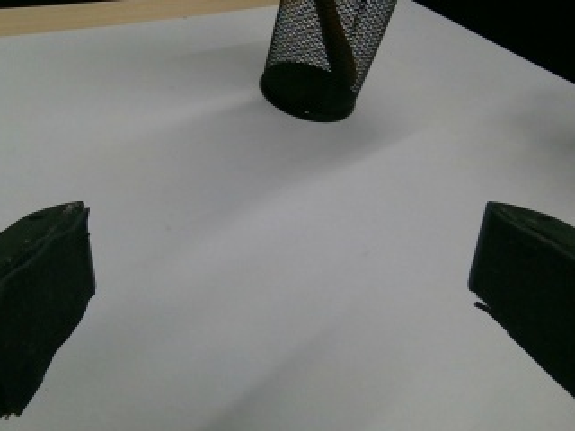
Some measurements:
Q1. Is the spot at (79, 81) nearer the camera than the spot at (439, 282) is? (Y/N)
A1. N

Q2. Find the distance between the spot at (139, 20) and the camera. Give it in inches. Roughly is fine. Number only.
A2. 16

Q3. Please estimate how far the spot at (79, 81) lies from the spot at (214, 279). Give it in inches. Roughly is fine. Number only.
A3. 7

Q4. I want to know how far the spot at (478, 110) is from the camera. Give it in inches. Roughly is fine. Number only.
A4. 16

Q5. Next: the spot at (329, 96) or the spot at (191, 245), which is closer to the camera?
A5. spot at (191, 245)

